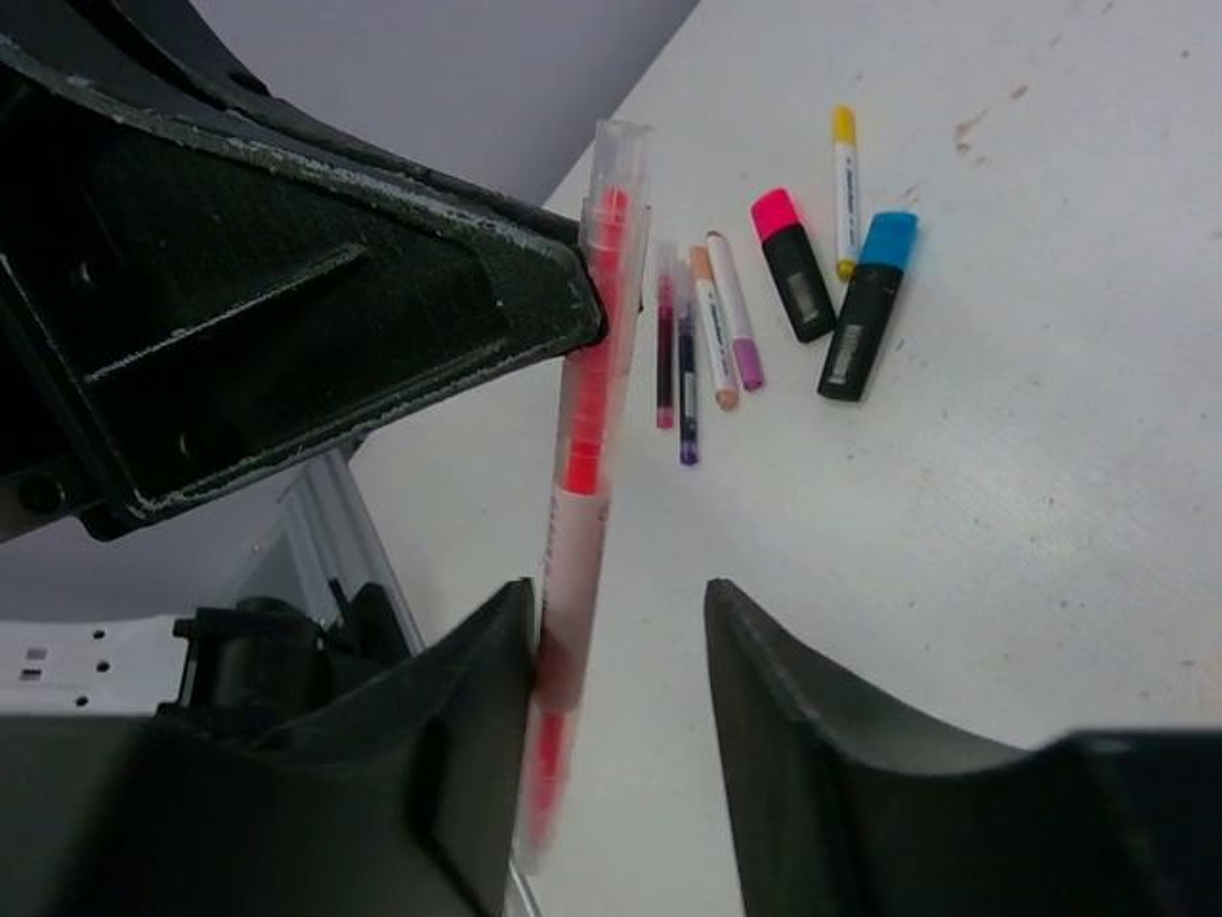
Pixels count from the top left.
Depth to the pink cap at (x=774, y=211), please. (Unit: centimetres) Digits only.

44.7

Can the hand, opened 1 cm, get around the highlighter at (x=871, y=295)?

No.

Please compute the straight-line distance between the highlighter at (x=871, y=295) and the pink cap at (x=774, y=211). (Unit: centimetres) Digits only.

9.5

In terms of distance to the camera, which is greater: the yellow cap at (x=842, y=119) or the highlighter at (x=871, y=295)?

yellow cap

